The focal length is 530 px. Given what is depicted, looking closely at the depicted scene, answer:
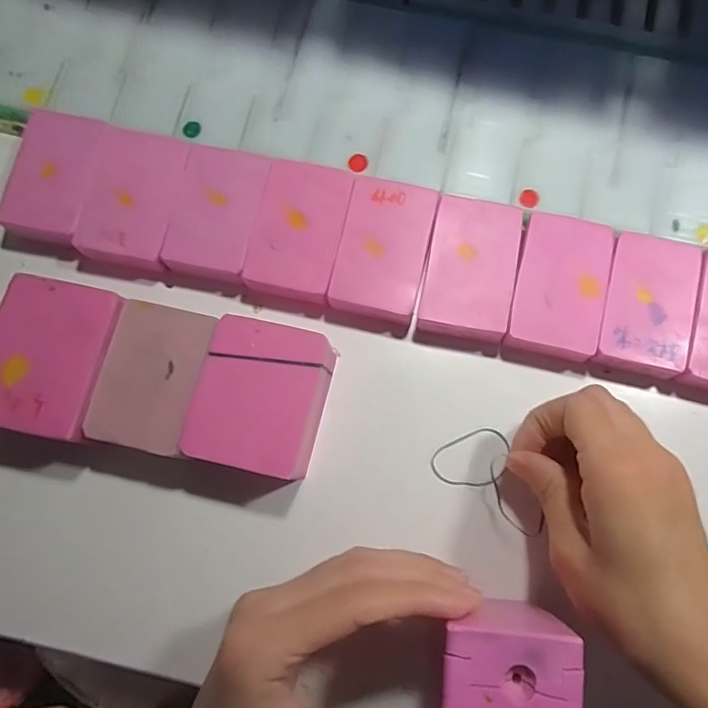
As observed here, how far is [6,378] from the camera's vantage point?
25.6 centimetres

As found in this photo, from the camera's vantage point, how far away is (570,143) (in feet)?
0.957

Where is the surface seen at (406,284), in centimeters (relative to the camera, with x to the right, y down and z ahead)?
(2.8, -3.4, 26.9)

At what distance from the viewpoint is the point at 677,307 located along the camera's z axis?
25.2 centimetres

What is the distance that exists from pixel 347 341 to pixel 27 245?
0.597 ft

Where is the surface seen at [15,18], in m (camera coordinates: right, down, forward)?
(-0.192, -0.191, 0.338)

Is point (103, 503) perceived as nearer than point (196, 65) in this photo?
Yes

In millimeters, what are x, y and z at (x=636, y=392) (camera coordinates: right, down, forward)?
(147, 21, 261)

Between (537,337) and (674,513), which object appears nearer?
(674,513)

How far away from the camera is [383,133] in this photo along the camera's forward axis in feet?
0.991

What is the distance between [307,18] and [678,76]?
0.217 meters

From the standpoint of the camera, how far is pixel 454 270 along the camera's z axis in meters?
0.267

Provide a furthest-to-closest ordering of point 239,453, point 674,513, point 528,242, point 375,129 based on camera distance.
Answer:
point 375,129
point 528,242
point 239,453
point 674,513

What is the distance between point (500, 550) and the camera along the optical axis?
24.5cm

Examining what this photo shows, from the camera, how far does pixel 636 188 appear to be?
28.1cm

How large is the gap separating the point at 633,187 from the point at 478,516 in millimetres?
195

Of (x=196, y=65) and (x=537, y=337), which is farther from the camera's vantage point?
(x=196, y=65)

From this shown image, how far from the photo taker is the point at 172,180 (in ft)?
0.959

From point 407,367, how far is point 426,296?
38mm

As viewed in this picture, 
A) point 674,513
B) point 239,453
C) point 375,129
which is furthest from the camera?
point 375,129

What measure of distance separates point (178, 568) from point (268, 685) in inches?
4.01

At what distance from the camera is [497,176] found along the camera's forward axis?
0.954 feet

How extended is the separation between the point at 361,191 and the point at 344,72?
8.0 cm
